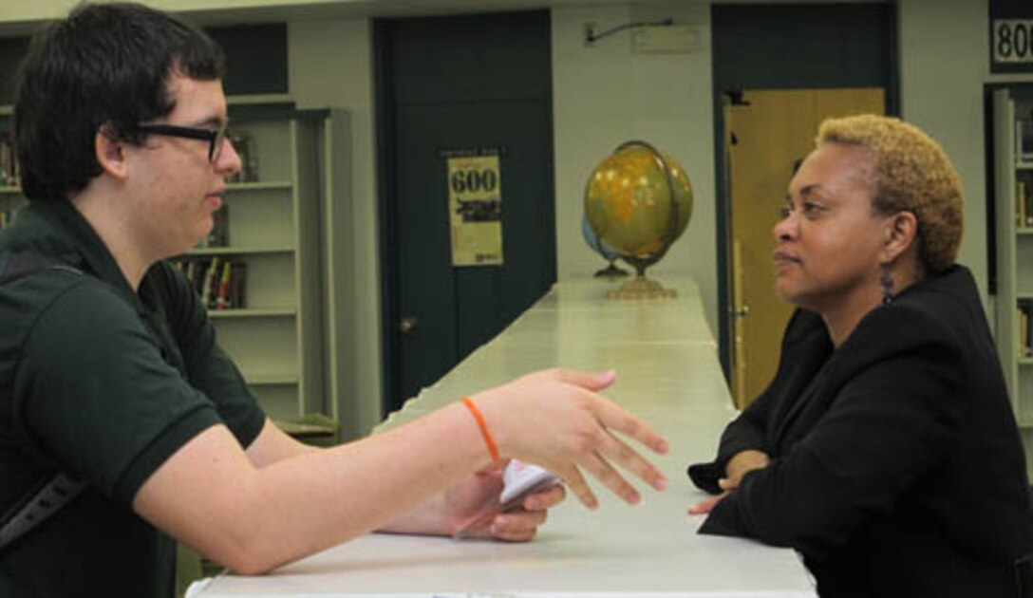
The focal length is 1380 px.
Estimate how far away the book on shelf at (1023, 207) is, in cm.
763.9
